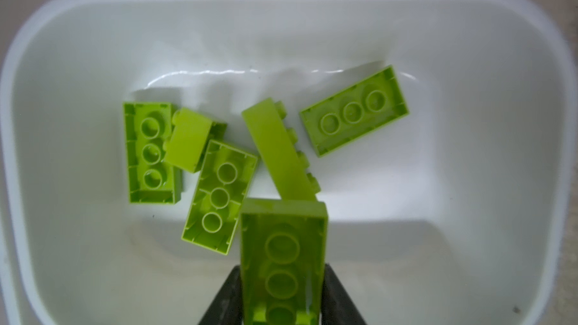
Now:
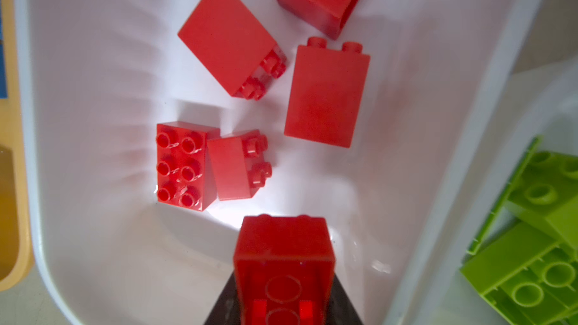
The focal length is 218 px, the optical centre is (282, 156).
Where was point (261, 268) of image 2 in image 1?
moved
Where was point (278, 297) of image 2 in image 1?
moved
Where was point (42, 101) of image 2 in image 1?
out of view
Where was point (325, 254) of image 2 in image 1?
moved
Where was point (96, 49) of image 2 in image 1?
out of view
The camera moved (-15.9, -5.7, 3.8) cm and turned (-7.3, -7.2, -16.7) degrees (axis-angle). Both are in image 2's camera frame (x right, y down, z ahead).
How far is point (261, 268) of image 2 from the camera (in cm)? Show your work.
In image 1: it moved, so can't triangulate
Depth by eye ≈ 6.9 cm
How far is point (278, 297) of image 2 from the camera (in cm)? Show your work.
In image 1: it moved, so can't triangulate
Depth by eye ≈ 7.2 cm
